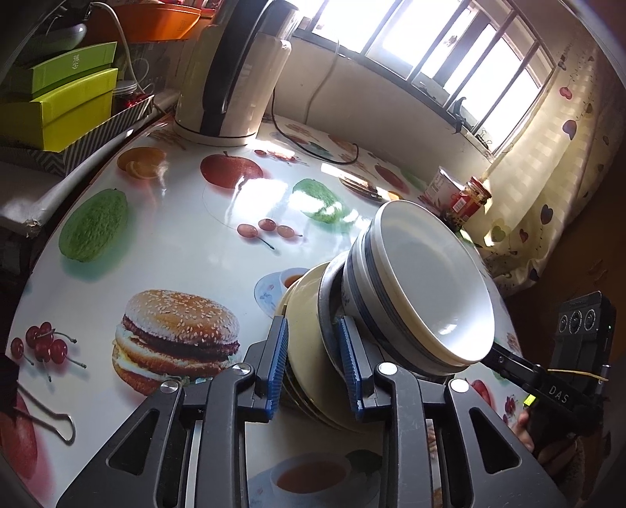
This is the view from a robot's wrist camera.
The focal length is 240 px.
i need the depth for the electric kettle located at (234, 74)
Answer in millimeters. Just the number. 185
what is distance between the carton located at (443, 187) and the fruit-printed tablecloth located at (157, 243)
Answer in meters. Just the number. 0.583
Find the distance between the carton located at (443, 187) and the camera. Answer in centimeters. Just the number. 50.1
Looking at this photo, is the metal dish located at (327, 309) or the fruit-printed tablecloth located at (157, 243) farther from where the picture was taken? fruit-printed tablecloth
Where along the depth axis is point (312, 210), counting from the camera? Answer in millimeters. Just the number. 295
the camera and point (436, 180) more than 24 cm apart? Yes.
